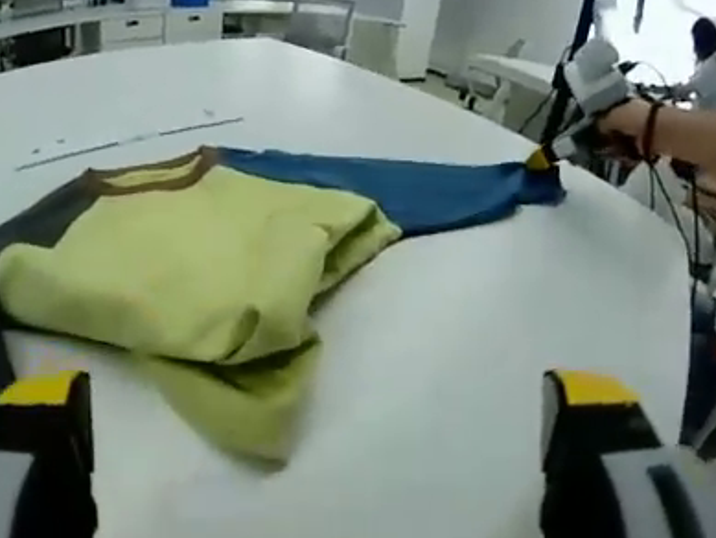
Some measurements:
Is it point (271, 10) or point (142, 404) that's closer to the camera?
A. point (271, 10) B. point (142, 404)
B
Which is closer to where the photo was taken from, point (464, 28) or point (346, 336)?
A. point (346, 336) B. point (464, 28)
A
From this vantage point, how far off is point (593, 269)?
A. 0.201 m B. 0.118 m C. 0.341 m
C
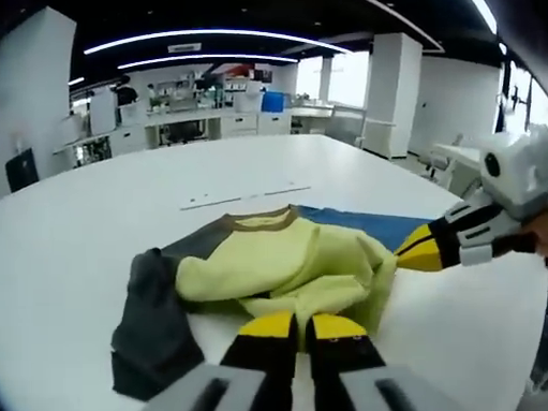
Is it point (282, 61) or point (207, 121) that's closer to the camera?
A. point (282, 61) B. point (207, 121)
B
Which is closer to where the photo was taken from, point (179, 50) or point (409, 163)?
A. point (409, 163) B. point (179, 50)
A
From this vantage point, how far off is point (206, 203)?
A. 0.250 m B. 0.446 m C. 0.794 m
B
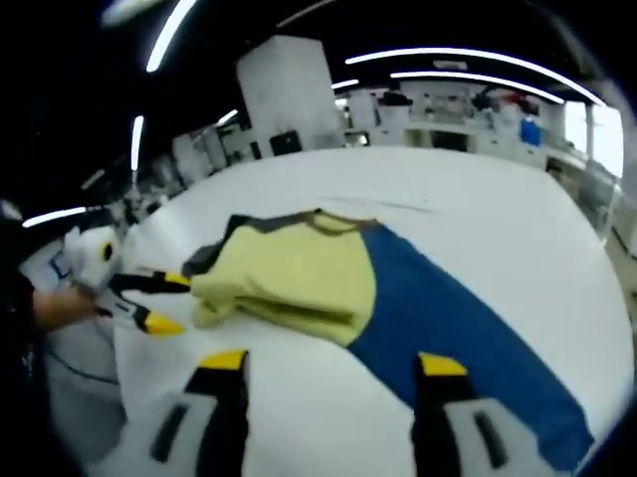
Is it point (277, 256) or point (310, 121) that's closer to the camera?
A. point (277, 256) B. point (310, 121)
A
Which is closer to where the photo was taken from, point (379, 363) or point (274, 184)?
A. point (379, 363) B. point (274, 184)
A
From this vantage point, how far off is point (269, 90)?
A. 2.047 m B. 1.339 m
A
